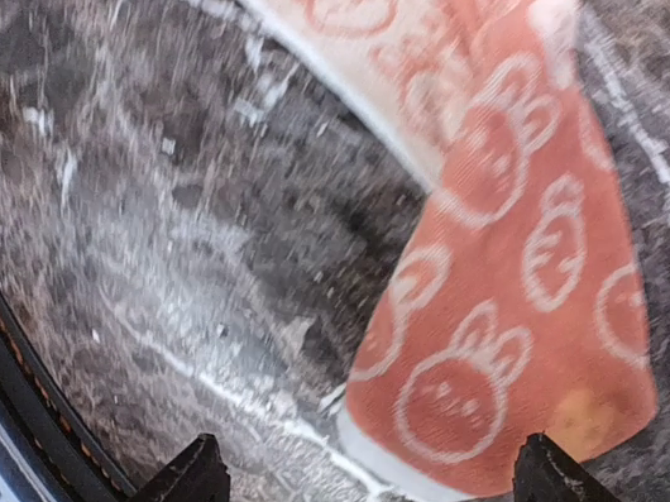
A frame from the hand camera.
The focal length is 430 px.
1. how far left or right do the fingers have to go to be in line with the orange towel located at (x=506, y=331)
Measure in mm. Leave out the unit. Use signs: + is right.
55
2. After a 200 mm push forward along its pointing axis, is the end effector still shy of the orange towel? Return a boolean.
false
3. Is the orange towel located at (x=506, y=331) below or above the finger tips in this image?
above
